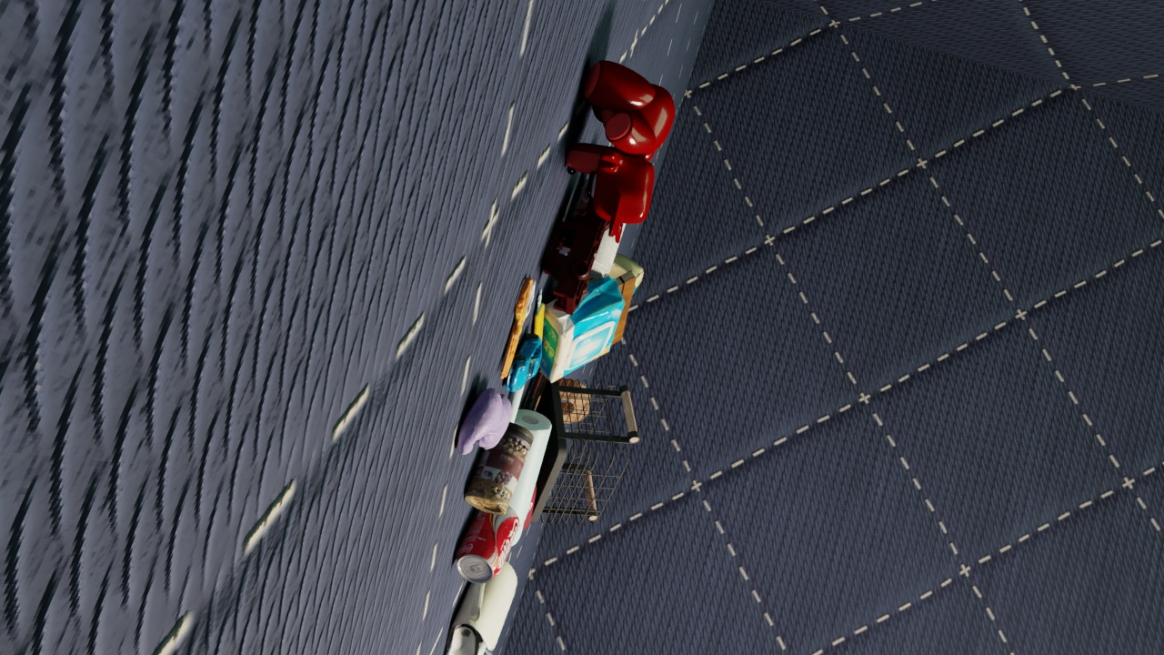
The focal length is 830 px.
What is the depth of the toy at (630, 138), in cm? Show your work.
Edge pixels: (653, 83), (611, 236)
True size across the line of sight ≈ 19.0 cm
Size in pixels = √((653 - 611)² + (236 - 83)²) = 159 px
Distance = focal length · true size / size in pixels = 830 · 19.0 / 159 = 99.2 cm
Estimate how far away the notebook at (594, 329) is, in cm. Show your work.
Edge pixels: (634, 277), (549, 380)
True size across the line of sight ≈ 21.9 cm
Size in pixels = √((634 - 549)² + (380 - 277)²) = 134 px
Distance = focal length · true size / size in pixels = 830 · 21.9 / 134 = 135.6 cm
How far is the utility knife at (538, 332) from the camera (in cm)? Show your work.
Edge pixels: (539, 292), (536, 371)
True size across the line of sight ≈ 11.1 cm
Size in pixels = √((539 - 536)² + (371 - 292)²) = 79 px
Distance = focal length · true size / size in pixels = 830 · 11.1 / 79 = 116.6 cm
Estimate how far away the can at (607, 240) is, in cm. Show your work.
Edge pixels: (585, 176), (608, 275)
True size across the line of sight ≈ 14.4 cm
Size in pixels = √((608 - 585)² + (275 - 176)²) = 102 px
Distance = focal length · true size / size in pixels = 830 · 14.4 / 102 = 117.2 cm
